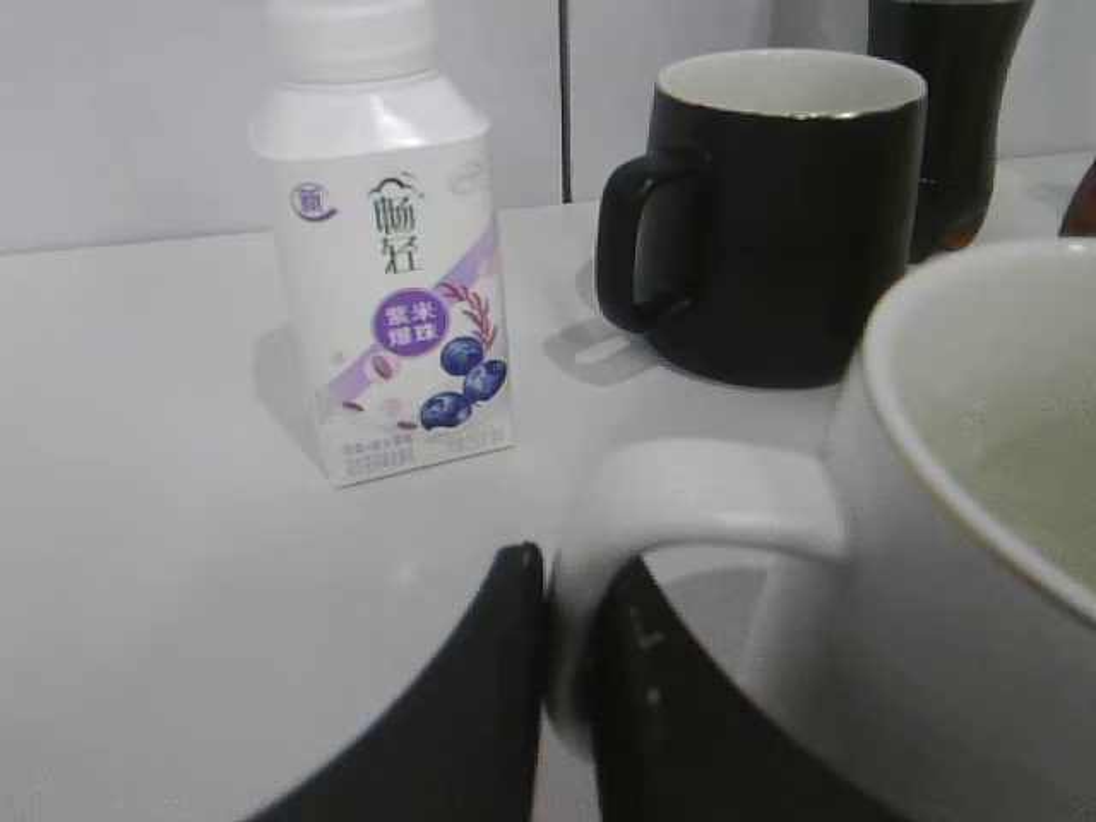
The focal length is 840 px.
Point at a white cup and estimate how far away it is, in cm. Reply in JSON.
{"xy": [942, 692], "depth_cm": 7.7}
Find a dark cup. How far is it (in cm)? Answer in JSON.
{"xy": [756, 232], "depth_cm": 24.4}
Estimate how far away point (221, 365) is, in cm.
28.7
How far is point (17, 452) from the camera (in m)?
0.248
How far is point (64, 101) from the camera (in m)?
0.348
